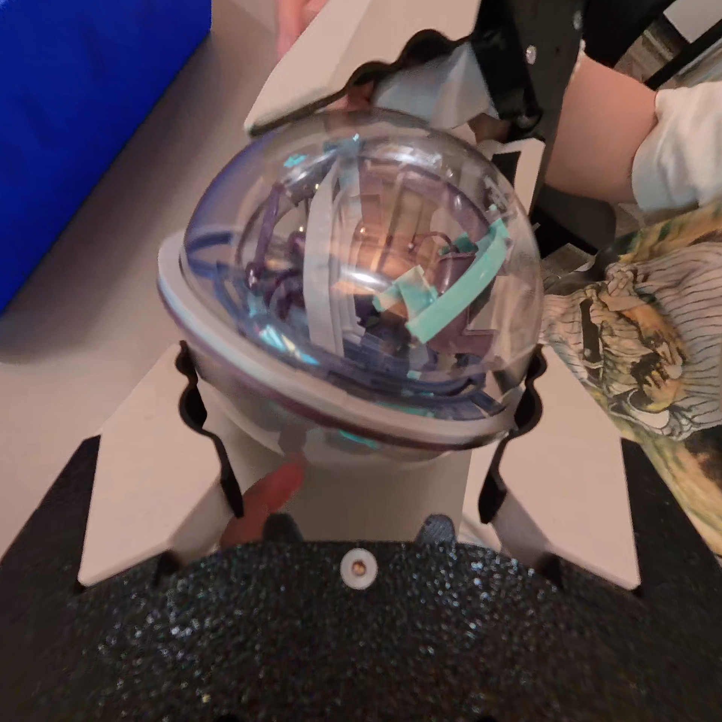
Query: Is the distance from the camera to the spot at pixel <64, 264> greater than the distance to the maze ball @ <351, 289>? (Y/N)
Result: Y.
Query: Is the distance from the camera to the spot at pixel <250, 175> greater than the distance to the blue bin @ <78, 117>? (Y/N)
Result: N.
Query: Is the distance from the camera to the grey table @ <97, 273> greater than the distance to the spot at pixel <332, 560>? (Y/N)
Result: Y.
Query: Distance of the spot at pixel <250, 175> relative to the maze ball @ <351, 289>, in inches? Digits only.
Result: 2.0
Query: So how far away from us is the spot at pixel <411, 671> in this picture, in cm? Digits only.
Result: 4.0
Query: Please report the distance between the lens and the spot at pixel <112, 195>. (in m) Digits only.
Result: 0.192
